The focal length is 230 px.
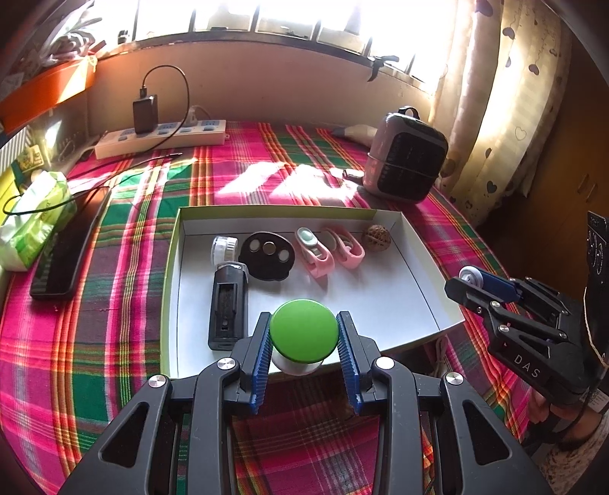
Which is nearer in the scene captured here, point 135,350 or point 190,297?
point 135,350

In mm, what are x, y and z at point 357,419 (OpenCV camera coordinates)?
(39, 118, 140)

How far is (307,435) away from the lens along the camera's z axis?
127 mm

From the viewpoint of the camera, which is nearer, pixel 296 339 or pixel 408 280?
pixel 296 339

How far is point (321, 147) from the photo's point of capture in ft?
1.413

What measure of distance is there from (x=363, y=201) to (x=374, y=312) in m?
0.181

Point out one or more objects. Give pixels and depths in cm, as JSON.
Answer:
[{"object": "white tray", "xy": [418, 266], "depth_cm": 23.6}, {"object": "green-topped jar", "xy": [304, 331], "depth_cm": 10.4}]

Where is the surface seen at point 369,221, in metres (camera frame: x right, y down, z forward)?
(0.074, -0.043, 0.259)

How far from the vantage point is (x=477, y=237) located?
0.369m

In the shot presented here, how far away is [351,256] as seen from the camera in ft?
0.717

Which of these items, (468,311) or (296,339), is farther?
(468,311)

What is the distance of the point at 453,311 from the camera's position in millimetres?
188

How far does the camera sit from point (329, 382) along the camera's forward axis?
0.156 meters

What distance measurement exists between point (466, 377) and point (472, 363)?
21mm

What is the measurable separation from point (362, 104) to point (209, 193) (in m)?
0.483

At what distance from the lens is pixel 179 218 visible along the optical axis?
18.1cm

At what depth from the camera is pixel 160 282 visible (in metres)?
0.174

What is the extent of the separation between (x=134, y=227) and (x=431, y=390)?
0.906 ft
